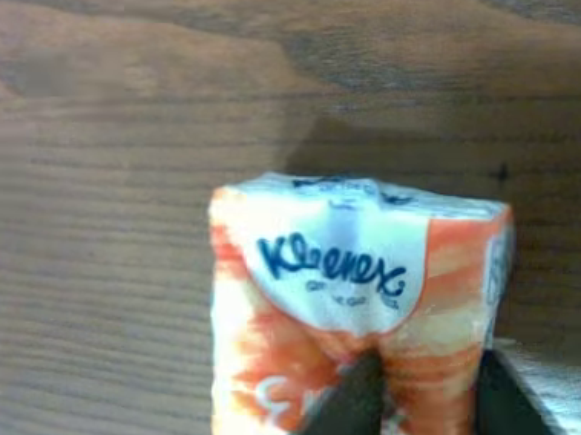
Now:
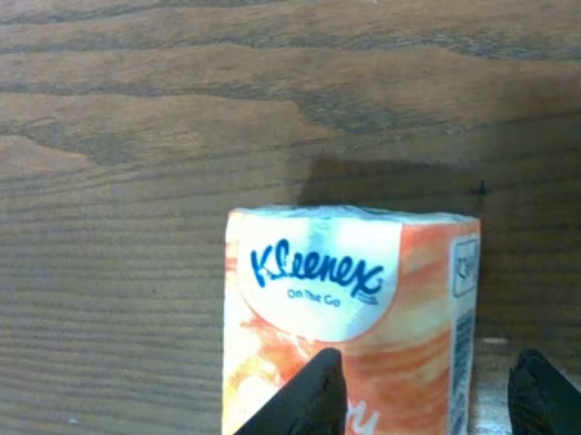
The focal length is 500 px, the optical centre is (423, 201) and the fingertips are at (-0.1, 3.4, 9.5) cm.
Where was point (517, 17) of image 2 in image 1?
out of view
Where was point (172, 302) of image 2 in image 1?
[115, 268]
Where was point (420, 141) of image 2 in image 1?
[434, 109]
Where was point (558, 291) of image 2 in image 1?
[576, 295]
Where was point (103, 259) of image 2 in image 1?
[28, 211]
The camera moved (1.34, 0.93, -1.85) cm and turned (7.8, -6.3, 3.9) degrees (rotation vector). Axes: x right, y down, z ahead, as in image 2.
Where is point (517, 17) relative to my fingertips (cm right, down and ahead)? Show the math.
In image 1: out of view, so can't triangulate
Depth by eye ≈ 11.5 cm
Right of the camera = (x - centre x) · depth / focal length = (517 - 423) · 11.5 / 500 = 2.2 cm
Down from the camera = (y - centre y) · depth / focal length = (17 - 201) · 11.5 / 500 = -4.2 cm
Offset = (right, down, depth) - fingertips = (2.2, -4.2, 11.5) - (-0.1, 3.4, 9.5) = (2.3, -7.6, 2.0) cm
Between the fingers? no
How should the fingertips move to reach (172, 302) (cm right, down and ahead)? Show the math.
In image 1: (115, 268)
Lens distortion: small
With the camera's turn undone = (115, 268) rotated by (-7.8, 6.3, -3.9) degrees = (186, 352)
Disparity in y = 352 - 302 = 50 px
Pixels from centre = 352 - 201 = 151 px
Depth = (focal length · move down - pixels from centre · move ahead) / disparity = (500 · 0.93 - 151 · (-1.85)) / 50 = (465 - (-279.35)) / 50 = 744.35 / 50 = 14.9 cm
Right of the camera = (x - centre x) · depth / focal length = (172 - 423) · 14.9 / 500 = -7.5 cm
Down from the camera = (y - centre y) · depth / focal length = (302 - 201) · 14.9 / 500 = 3.0 cm
Offset = (right, down, depth) - fingertips = (-7.5, 3.0, 14.9) - (-0.1, 3.4, 9.5) = (-7.4, -0.4, 5.4) cm
Between the fingers? no
